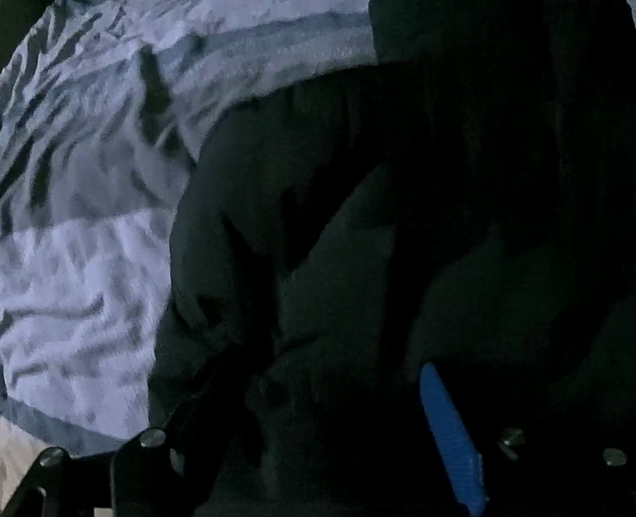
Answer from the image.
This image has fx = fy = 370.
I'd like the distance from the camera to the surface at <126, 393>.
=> It's about 221 millimeters away.
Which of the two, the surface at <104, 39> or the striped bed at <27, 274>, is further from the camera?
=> the surface at <104, 39>
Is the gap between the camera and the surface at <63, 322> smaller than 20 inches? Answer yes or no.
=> yes
